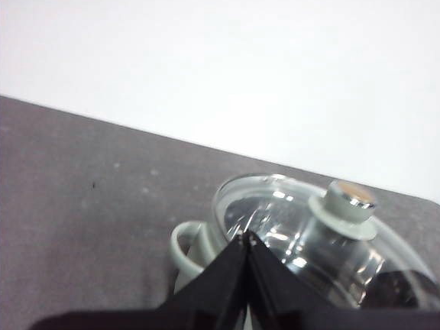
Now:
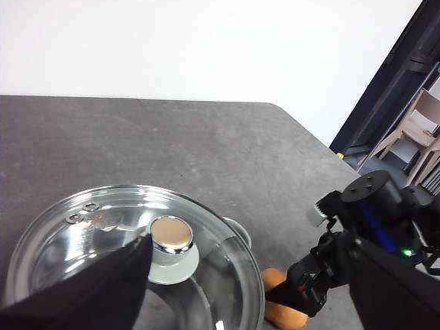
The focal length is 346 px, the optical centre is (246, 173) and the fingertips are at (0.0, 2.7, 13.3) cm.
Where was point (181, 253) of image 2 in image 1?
[363, 208]
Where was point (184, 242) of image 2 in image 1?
[366, 201]
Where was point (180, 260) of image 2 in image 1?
[357, 223]
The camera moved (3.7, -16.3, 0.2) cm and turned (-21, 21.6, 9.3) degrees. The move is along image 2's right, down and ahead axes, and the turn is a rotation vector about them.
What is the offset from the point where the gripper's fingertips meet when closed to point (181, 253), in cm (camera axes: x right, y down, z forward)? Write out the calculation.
In image 1: (363, 208)
Lens distortion: small
With the camera's turn undone = (363, 208) rotated by (21, -21.6, -9.3) degrees = (223, 71)
Shift in y = 71 − 253 = -182 px
Pixels from centre = 71 − 173 = -102 px
Depth = (focal length × move down − pixels from centre × move ahead) / shift = (346 × (-16.3) − (-102) × 0.2) / (-182) = (-5639.8 − (-20.4)) / (-182) = -5619.4 / (-182) = 30.9 cm
Right of the camera = (x − centre x) × depth / focal length = (181 − 246) × 30.9 / 346 = -5.8 cm
Down from the camera = (y − centre y) × depth / focal length = (253 − 173) × 30.9 / 346 = 7.1 cm
From the fingertips = (right, down, depth) − fingertips = (-5.8, 7.1, 30.9) − (0.0, 2.7, 13.3) = (-5.8, 4.4, 17.6) cm
Would closing now pinch that exact spot? no
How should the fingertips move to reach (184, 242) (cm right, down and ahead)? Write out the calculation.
In image 1: (366, 201)
Lens distortion: small
With the camera's turn undone = (366, 201) rotated by (21, -21.6, -9.3) degrees = (225, 63)
Shift in y = 63 − 242 = -179 px
Pixels from centre = 63 − 173 = -110 px
Depth = (focal length × move down − pixels from centre × move ahead) / shift = (346 × (-16.3) − (-110) × 0.2) / (-179) = (-5639.8 − (-22)) / (-179) = -5617.8 / (-179) = 31.4 cm
Right of the camera = (x − centre x) × depth / focal length = (184 − 246) × 31.4 / 346 = -5.6 cm
Down from the camera = (y − centre y) × depth / focal length = (242 − 173) × 31.4 / 346 = 6.3 cm
From the fingertips = (right, down, depth) − fingertips = (-5.6, 6.3, 31.4) − (0.0, 2.7, 13.3) = (-5.6, 3.6, 18.1) cm
Would closing now pinch that exact spot? no
